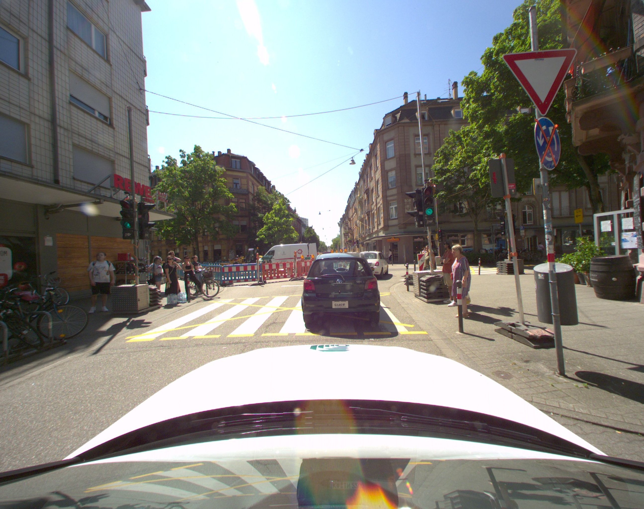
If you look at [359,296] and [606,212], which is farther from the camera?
[606,212]

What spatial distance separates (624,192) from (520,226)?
24009 mm

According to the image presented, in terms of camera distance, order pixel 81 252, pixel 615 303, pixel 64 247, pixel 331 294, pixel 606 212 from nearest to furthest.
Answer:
pixel 331 294, pixel 615 303, pixel 606 212, pixel 64 247, pixel 81 252

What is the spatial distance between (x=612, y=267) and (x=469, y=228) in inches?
927

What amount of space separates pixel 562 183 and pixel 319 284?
15.6 metres

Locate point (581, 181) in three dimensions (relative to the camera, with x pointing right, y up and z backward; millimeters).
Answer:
(12805, 3546, -12110)

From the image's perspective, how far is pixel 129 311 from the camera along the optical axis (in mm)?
7085

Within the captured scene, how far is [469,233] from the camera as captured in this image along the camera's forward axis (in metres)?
26.9

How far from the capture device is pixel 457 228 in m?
27.0

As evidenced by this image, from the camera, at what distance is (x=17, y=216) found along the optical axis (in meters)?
7.52

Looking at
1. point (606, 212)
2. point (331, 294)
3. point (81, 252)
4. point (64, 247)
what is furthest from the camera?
point (81, 252)

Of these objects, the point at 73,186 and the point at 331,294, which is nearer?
the point at 331,294

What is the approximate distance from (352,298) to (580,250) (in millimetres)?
7555

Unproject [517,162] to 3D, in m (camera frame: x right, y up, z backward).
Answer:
(2.35, 1.09, -2.96)

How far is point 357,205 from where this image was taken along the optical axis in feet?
178

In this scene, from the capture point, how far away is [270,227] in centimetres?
3458

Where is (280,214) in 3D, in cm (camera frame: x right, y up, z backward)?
(-654, 535, -3403)

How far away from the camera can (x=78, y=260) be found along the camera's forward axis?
9.29 m

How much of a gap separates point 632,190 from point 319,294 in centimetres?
694

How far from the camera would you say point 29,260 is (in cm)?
780

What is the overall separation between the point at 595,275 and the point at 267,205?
38533 millimetres

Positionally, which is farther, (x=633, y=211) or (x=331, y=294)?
(x=633, y=211)

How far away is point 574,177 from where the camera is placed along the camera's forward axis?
12335 mm
